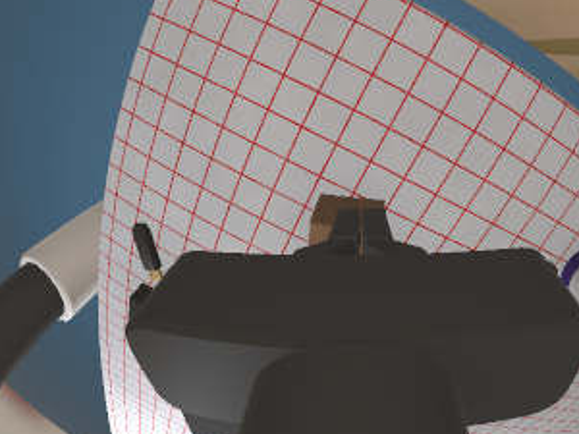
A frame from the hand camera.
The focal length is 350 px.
In terms of distance from the camera, does the USB stick at (147, 251) exceed point (251, 20)? -> yes
In terms of distance from the camera, does point (91, 12) exceed point (452, 178)? -> yes
In terms of distance from the camera, does point (294, 228) exceed point (332, 145)? -> yes
Tell me how far it is between the USB stick at (147, 251) and point (251, 20). Use cm. A rough figure will do. Number only. -> 19
What's the range from the camera to point (137, 76), in cm? A rough figure will do. Number only. -> 22
Checking: how far is point (199, 135) from my camera right now, in cm? A rough figure will do. Number only. -> 23
How much distance lies between point (294, 228) and point (91, 12), point to point, in cm? A rough figure will do. Number only. -> 126
